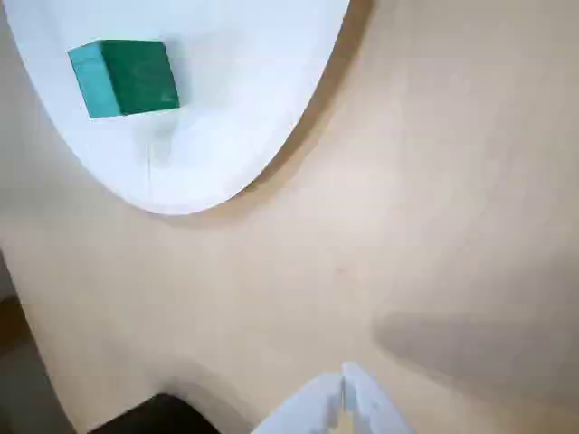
Q1. Say the depth of the point at (129, 246). In cm, please. Digits only.
A1. 16.0

Q2. I need to know if the point at (76, 263) is closer than 10cm to the camera.
A2. No

Q3. Say the depth of the point at (484, 335). In cm, please. Digits only.
A3. 7.1

Q4. How much distance separates the camera from the point at (511, 300)? In cm, please. Digits only.
A4. 6.6

Q5. Could you check which is nearer to the camera, the point at (472, 313) or the point at (72, 193)?
A5. point at (472, 313)

Q6. How much distance separates the camera from the point at (128, 137)? In cm, please. Digits only.
A6. 13.0

Q7. For the log: distance between the point at (72, 193) and the point at (511, 300)? In cm, please. Digits only.
A7. 20.5

